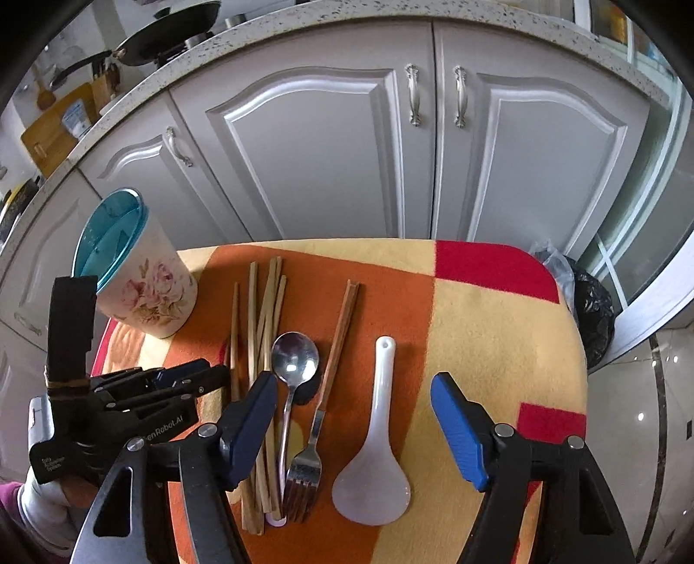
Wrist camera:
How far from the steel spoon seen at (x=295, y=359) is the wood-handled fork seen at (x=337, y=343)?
approx. 36 mm
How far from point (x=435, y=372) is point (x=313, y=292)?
approx. 129 mm
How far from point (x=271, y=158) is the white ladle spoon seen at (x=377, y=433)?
approx. 477 mm
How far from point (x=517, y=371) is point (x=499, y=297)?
approx. 67 mm
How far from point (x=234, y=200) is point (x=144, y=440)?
approx. 581 mm
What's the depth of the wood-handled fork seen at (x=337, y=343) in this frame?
approx. 211 mm
